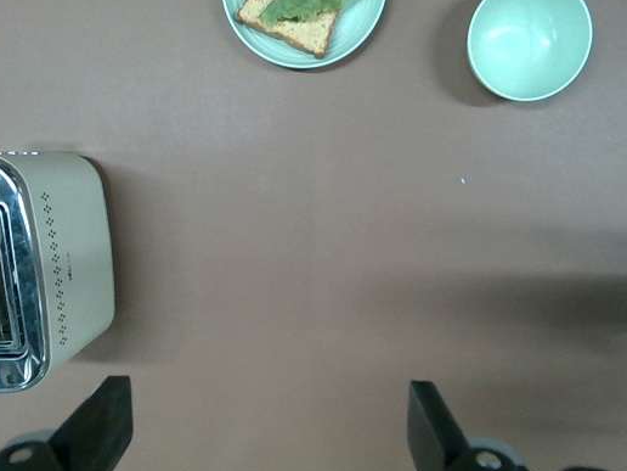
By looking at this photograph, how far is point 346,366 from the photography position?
2.139 feet

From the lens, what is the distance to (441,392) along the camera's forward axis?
0.652 meters

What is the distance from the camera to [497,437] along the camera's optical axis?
2.163 ft

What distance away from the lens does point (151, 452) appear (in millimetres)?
687

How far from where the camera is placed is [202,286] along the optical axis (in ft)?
2.108

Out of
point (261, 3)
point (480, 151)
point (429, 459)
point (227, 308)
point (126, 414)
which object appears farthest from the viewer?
point (227, 308)

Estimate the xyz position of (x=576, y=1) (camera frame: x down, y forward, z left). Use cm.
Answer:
(-25.7, 51.9, -29.0)

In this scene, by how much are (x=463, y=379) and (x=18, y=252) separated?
562mm

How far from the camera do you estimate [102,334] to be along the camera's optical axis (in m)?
0.660

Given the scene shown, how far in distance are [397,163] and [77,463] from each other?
0.537 meters

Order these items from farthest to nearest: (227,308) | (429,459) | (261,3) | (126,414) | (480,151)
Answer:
(227,308) → (480,151) → (261,3) → (126,414) → (429,459)

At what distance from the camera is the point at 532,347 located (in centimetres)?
63.6

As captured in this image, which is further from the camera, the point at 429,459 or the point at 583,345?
the point at 583,345

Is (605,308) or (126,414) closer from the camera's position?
(126,414)

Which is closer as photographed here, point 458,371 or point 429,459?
point 429,459

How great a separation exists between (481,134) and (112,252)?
1.680 ft

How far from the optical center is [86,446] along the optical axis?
11.9 centimetres

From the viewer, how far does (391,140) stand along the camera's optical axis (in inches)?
23.63

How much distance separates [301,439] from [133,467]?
258 mm

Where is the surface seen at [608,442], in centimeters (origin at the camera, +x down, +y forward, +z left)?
(28.2, 65.3, -40.2)

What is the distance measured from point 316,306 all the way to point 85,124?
1.284ft

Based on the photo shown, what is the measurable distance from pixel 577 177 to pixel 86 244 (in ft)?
2.012

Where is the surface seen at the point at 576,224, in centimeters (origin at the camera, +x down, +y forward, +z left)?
(-1.4, 60.7, -33.6)
